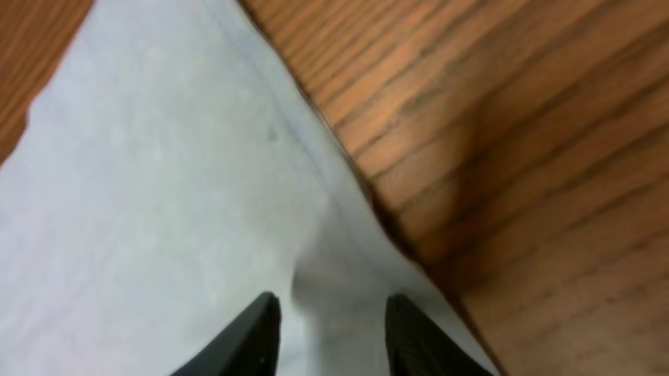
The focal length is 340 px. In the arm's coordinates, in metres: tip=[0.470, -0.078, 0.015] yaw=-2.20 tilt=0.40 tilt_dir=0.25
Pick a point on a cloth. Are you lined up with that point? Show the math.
Cloth: pixel (184, 205)
Spot straight below the gripper: (350, 278)
Error right in the picture ≈ -0.068 m
Error up in the picture ≈ 0.020 m
Picture right, in the arm's axes = (cos(yaw), sin(yaw)) = (cos(-2.20), sin(-2.20)) = (-0.589, -0.808)
Picture up, in the arm's axes = (-sin(yaw), cos(yaw)) = (0.808, -0.589)
Move = error right * picture right + error up * picture up = -0.068 * (-0.589, -0.808) + 0.020 * (0.808, -0.589) = (0.056, 0.043) m
New position = tip + move = (0.470, -0.078) + (0.056, 0.043) = (0.526, -0.035) m
Distance to move = sqrt(0.056^2 + 0.043^2) = 0.071 m
Lined up (within 0.02 m)? 0.071 >= 0.02, so no
